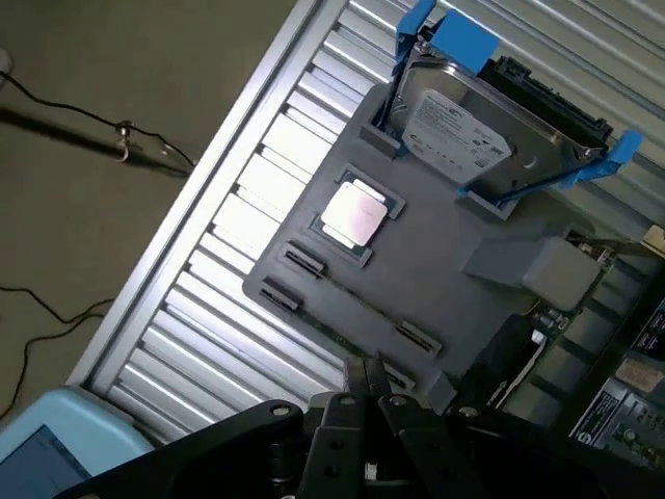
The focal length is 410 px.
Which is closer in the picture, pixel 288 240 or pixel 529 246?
pixel 529 246

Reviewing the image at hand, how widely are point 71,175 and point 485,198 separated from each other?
1339 millimetres

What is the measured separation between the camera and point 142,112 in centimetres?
121.4

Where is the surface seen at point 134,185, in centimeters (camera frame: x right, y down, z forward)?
(-59.9, -20.8, 123.5)

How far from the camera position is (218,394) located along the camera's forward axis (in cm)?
35.8

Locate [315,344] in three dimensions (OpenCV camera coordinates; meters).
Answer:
(-0.014, 0.077, 0.351)

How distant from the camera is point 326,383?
351 millimetres

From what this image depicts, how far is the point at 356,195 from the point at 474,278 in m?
0.117

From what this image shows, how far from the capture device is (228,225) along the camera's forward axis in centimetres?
35.0

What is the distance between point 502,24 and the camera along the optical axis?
0.335 meters

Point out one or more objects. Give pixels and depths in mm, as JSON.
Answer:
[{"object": "processor", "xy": [355, 217], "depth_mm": 322}, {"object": "drive", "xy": [468, 125], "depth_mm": 223}, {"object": "grey holder", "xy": [436, 265], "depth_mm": 334}, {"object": "worktop", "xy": [240, 208], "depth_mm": 349}]

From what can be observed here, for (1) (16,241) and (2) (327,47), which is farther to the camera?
(1) (16,241)

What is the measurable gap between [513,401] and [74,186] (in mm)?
1361

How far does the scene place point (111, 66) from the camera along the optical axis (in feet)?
4.010

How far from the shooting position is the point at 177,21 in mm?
1206

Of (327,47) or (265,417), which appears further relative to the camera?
(327,47)

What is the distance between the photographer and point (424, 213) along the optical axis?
33.4cm

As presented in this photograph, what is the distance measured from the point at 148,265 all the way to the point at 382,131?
0.227 metres
